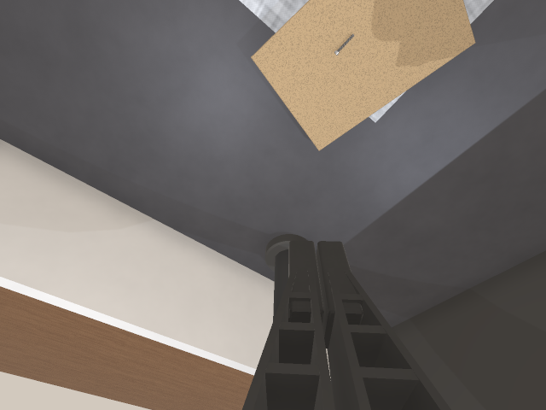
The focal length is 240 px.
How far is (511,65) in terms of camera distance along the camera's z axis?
0.284 meters

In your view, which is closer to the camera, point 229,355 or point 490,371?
point 229,355

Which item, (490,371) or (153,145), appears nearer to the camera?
(153,145)

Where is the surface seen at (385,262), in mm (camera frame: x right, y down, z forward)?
(219, 112, 474)

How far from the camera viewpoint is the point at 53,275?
29.1 centimetres

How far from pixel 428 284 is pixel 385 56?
1.488ft

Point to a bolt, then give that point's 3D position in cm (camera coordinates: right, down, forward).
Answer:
[342,46], at (7.3, -16.5, 25.4)

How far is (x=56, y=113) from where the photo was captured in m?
0.330

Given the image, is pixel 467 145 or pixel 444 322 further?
pixel 444 322

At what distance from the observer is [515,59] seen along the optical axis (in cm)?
28.1

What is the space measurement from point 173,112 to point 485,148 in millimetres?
432

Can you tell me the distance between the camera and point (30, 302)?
1.962 meters

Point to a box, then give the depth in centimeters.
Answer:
[363, 63], 26.5 centimeters

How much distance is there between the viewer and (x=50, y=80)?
1.010 ft

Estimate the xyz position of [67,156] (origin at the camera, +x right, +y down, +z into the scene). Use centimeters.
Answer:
(-30.9, -7.2, 36.6)

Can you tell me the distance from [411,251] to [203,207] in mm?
389

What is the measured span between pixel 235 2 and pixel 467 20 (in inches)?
9.30

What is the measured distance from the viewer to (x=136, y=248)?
380mm

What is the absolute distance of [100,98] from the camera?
318 mm
